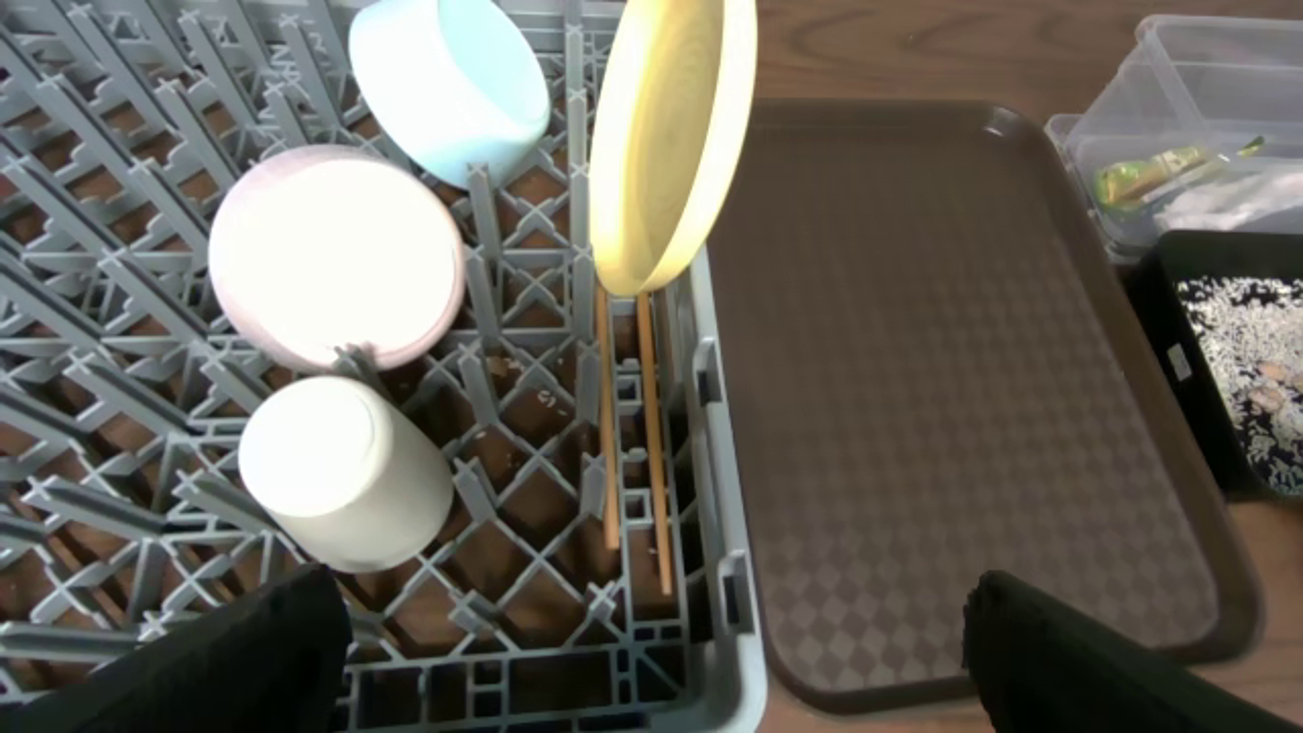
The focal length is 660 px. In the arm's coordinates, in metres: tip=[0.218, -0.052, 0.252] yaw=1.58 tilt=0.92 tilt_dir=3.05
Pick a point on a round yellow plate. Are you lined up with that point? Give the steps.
Round yellow plate: pixel (672, 141)
Where the gripper would land if lowered vertically: (588, 667)
Gap right in the picture: about 0.028 m
Gap up in the picture: about 0.253 m
Picture right, in the arm's axes = (cos(yaw), sin(yaw)) = (cos(1.58), sin(1.58)) = (-0.009, 1.000)
Picture up, in the arm's axes = (-sin(yaw), cos(yaw)) = (-1.000, -0.009)
Move = gap right * picture right + gap up * picture up = 0.028 * (-0.009, 1.000) + 0.253 * (-1.000, -0.009) = (-0.253, 0.026) m
New position = tip + move = (0.218, -0.052) + (-0.253, 0.026) = (-0.035, -0.026) m
Length of the move = sqrt((-0.253)^2 + 0.026^2) = 0.254 m
Lined up (within 0.02 m)? 0.254 >= 0.02, so no
